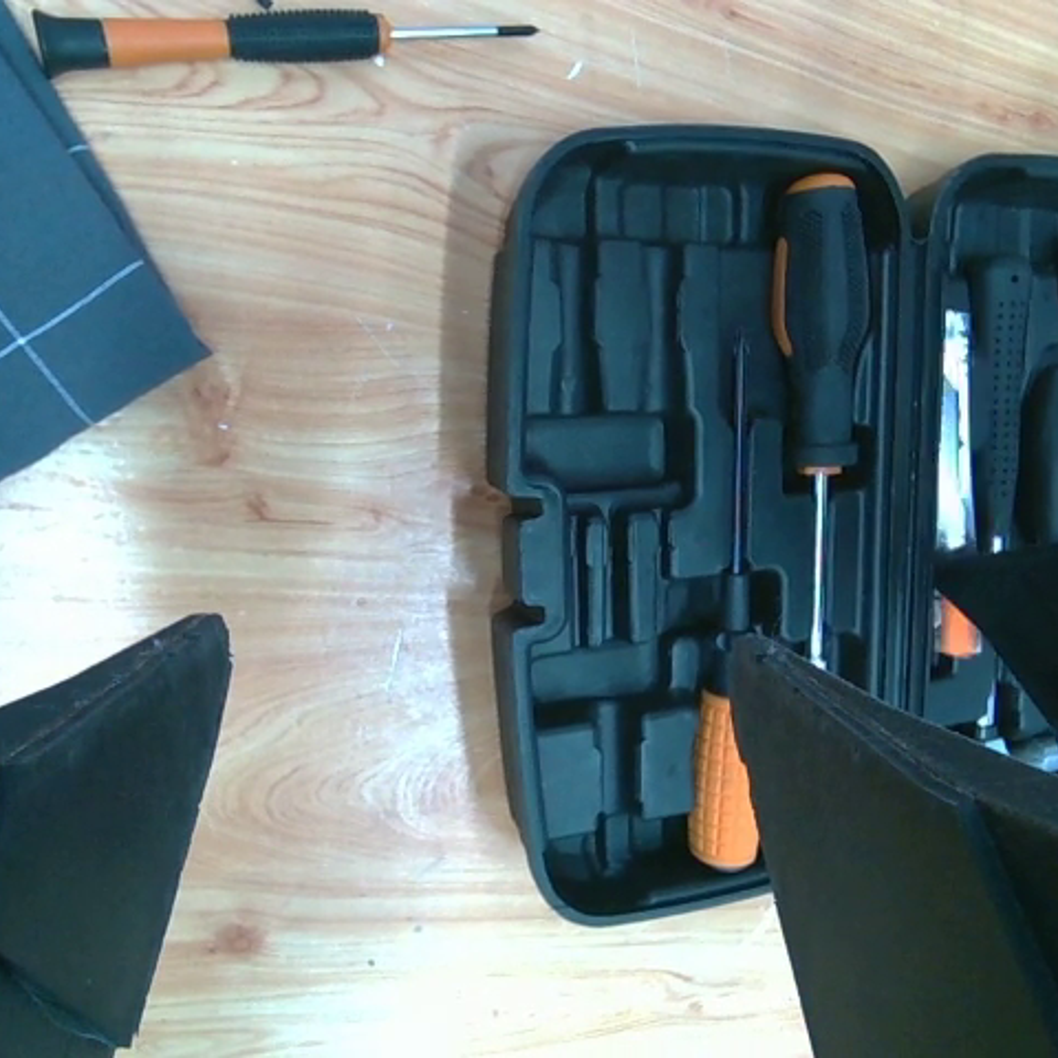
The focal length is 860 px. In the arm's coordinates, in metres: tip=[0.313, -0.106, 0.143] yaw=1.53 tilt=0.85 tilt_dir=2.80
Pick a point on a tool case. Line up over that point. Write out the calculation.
Tool case: at (633, 265)
Where the gripper would land: (348, 561)
Offset right in the picture ≈ 0.083 m
Offset up in the picture ≈ 0.093 m
Picture right, in the arm's axes = (cos(yaw), sin(yaw)) = (cos(1.53), sin(1.53)) = (0.041, 0.999)
Picture up, in the arm's axes = (-sin(yaw), cos(yaw)) = (-0.999, 0.041)
Move = offset right · picture right + offset up · picture up = 0.083 · (0.041, 0.999) + 0.093 · (-0.999, 0.041) = (-0.090, 0.087) m
New position = tip + move = (0.313, -0.106) + (-0.090, 0.087) = (0.223, -0.019) m
Length of the move = √((-0.090)² + 0.087²) = 0.125 m
Lined up to begin with (within 0.02 m)? 0.125 ≥ 0.02, so no
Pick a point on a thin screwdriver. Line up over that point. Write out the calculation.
Thin screwdriver: at (272, 34)
Where the gripper would land: (348, 561)
Offset right in the picture ≈ -0.026 m
Offset up in the picture ≈ 0.149 m
Picture right, in the arm's axes = (cos(yaw), sin(yaw)) = (cos(1.53), sin(1.53)) = (0.041, 0.999)
Picture up, in the arm's axes = (-sin(yaw), cos(yaw)) = (-0.999, 0.041)
Move = offset right · picture right + offset up · picture up = -0.026 · (0.041, 0.999) + 0.149 · (-0.999, 0.041) = (-0.150, -0.020) m
New position = tip + move = (0.313, -0.106) + (-0.150, -0.020) = (0.163, -0.126) m
Length of the move = √((-0.150)² + (-0.020)²) = 0.151 m
Lined up to begin with (within 0.02 m)? 0.151 ≥ 0.02, so no
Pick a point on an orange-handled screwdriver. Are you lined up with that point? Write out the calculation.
Orange-handled screwdriver: at (721, 832)
Where the gripper would land: (348, 561)
Offset right in the picture ≈ 0.126 m
Offset up in the picture ≈ -0.094 m
Picture right, in the arm's axes = (cos(yaw), sin(yaw)) = (cos(1.53), sin(1.53)) = (0.041, 0.999)
Picture up, in the arm's axes = (-sin(yaw), cos(yaw)) = (-0.999, 0.041)
Move = offset right · picture right + offset up · picture up = 0.126 · (0.041, 0.999) + (-0.094) · (-0.999, 0.041) = (0.099, 0.122) m
New position = tip + move = (0.313, -0.106) + (0.099, 0.122) = (0.412, 0.016) m
Length of the move = √(0.099² + 0.122²) = 0.157 m
Lined up (within 0.02 m)? 0.157 ≥ 0.02, so no
